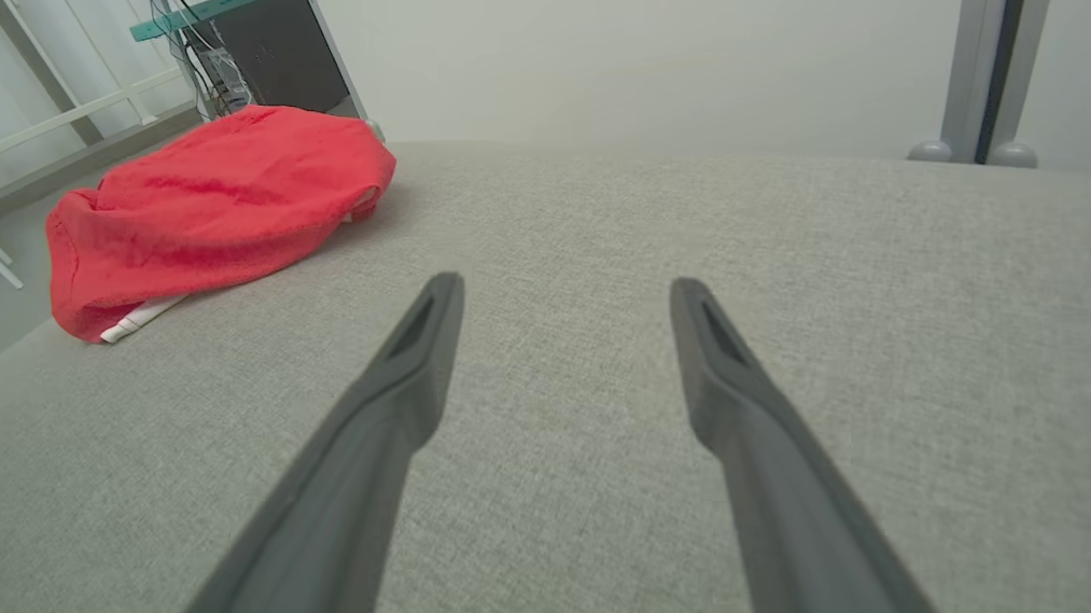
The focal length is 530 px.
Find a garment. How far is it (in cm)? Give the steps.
Position in the image: (209, 212)
Edges: (52, 275), (378, 140)
Size in the image = √((378 − 52)² + (275 − 140)²) = 353 px
Real size ≈ 22.9 cm
Depth = focal length × real size ÷ size in the image = 530 × 22.9 ÷ 353 = 34.4 cm
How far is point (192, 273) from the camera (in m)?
0.328
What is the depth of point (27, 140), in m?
2.106
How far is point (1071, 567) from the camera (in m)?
0.118
